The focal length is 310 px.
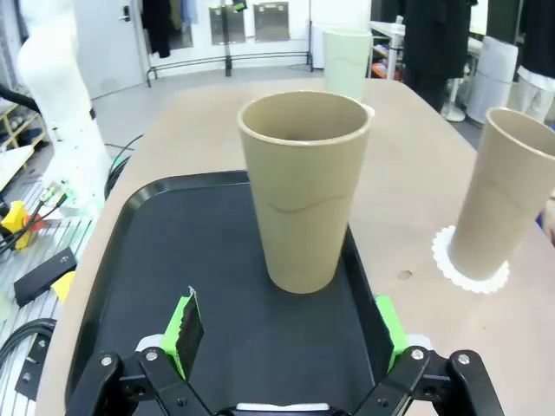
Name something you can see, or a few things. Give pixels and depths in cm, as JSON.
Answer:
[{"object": "white scalloped coaster", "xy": [460, 278], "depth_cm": 27.6}, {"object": "tan cup", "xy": [303, 185], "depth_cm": 18.1}]

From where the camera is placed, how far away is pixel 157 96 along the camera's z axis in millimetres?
3155

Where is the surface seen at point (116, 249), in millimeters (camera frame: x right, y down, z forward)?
(-179, 34, 313)

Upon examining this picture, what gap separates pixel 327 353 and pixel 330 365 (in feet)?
0.036

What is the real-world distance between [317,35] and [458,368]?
4003 mm

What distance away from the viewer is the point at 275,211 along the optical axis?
204 mm

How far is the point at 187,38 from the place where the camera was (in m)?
3.286

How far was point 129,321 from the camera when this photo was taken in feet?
0.825

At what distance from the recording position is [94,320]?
24.6 cm

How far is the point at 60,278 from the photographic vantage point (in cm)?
45.6

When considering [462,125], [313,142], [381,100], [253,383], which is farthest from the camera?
[462,125]

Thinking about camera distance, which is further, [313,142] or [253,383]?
[253,383]

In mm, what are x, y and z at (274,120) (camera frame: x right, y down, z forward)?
(-4, -72, 224)

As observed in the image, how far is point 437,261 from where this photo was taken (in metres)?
0.296

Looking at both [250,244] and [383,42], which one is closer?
[250,244]

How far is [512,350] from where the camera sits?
0.693 feet

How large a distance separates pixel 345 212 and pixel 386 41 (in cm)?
338.6

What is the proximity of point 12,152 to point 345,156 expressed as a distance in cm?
109.4
